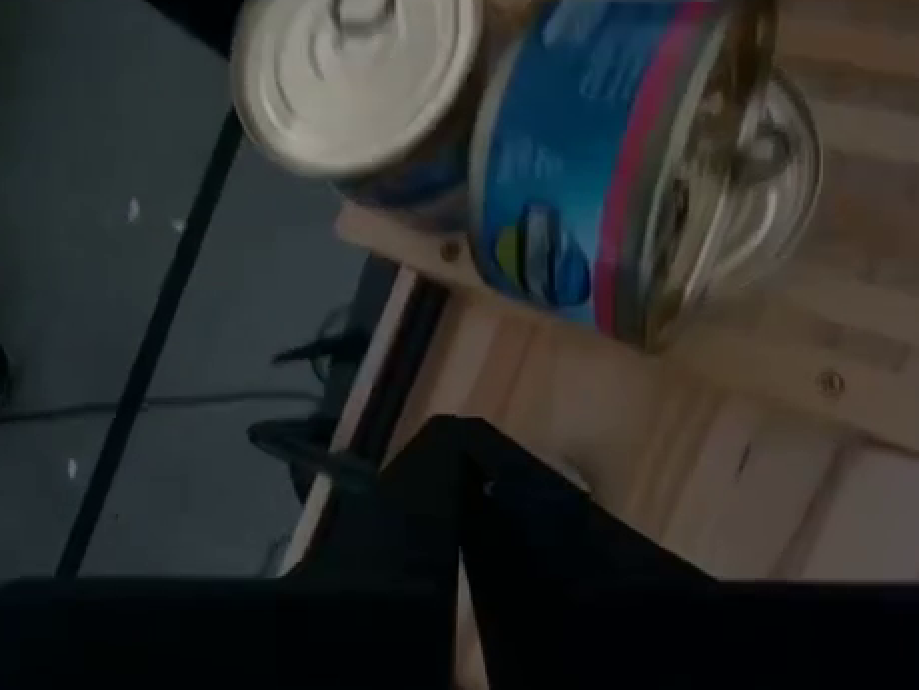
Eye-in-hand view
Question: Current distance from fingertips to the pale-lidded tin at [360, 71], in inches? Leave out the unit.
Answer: 5.3

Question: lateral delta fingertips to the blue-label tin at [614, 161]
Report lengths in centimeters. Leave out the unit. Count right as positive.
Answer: 3.0

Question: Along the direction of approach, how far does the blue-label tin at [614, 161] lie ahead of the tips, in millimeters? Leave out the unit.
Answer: 34

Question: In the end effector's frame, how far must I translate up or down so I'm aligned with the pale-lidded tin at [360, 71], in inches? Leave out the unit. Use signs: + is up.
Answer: 2.5

